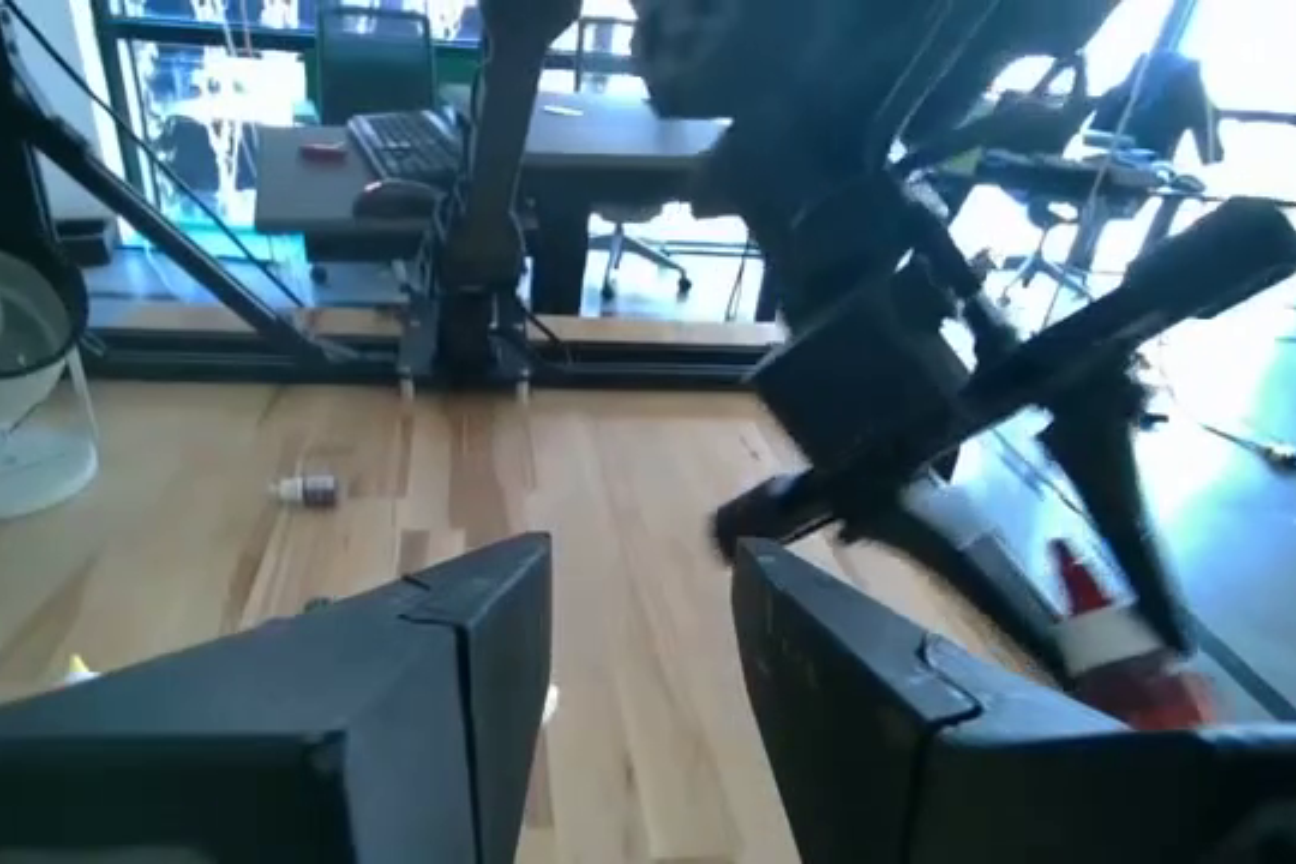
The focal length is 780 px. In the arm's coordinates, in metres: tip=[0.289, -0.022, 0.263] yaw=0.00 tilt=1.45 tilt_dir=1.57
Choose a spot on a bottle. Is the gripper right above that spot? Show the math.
Bottle: pixel (1131, 680)
Spot straight below the gripper: below the picture
Gap right in the picture ≈ 0.149 m
Gap up in the picture ≈ 0.072 m
Picture right, in the arm's axes = (cos(yaw), sin(yaw)) = (cos(0.00), sin(0.00)) = (1.000, 0.000)
Picture up, in the arm's axes = (-sin(yaw), cos(yaw)) = (0.000, 1.000)
Move = gap right * picture right + gap up * picture up = 0.149 * (1.000, 0.000) + 0.072 * (0.000, 1.000) = (0.149, 0.072) m
New position = tip + move = (0.289, -0.022) + (0.149, 0.072) = (0.438, 0.050) m
Distance to move = sqrt(0.149^2 + 0.072^2) = 0.165 m
Lined up (within 0.02 m)? 0.165 >= 0.02, so no
